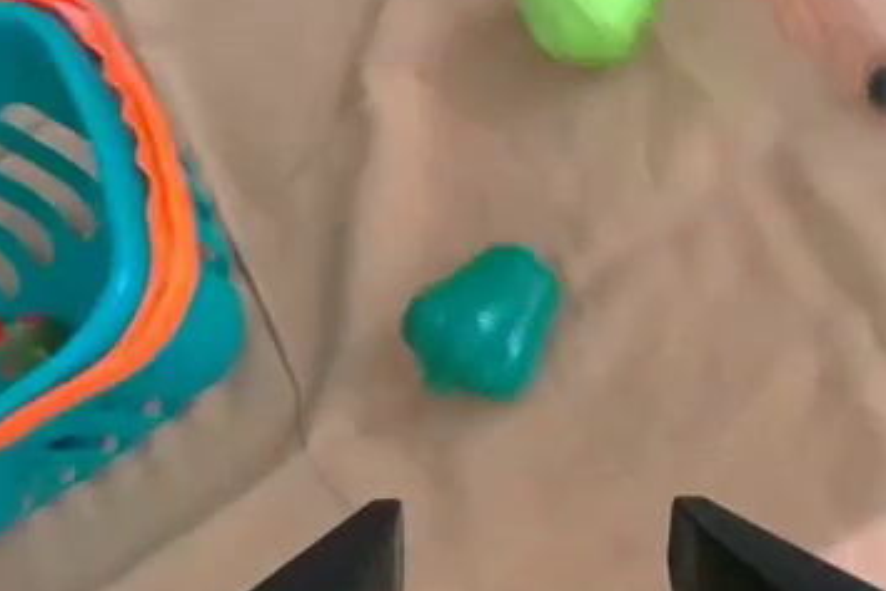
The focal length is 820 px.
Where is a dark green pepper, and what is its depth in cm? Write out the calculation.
Pixel: (480, 320)
Edge pixels: (422, 375), (558, 286)
Apparent span = √((558 - 422)² + (375 - 286)²) = 163 px
Physical span ≈ 5.5 cm
Depth = focal length × physical span / apparent span = 820 × 5.5 / 163 = 27.7 cm
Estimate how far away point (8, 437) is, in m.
0.258
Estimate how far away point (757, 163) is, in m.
0.277
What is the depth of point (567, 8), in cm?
27.5
